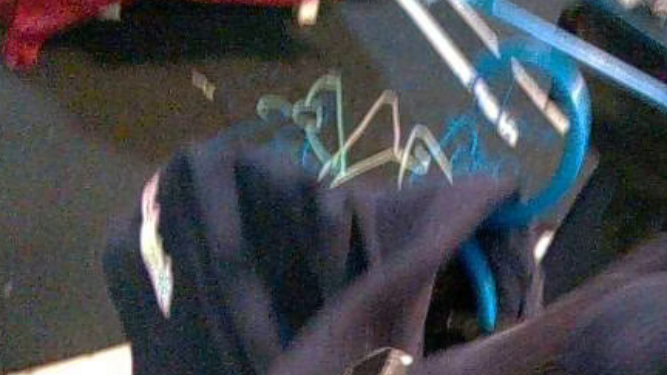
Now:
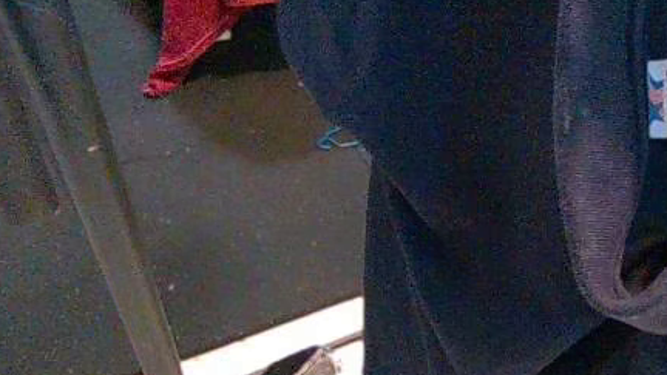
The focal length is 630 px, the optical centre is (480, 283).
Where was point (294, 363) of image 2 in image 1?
on the gripper
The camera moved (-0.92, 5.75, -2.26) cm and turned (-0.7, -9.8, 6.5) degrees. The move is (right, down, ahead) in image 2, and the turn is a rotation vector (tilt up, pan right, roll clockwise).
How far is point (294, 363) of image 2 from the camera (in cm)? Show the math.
Match in image 1: it moves with the camera, so can't triangulate
Estimated depth ≈ 9.6 cm
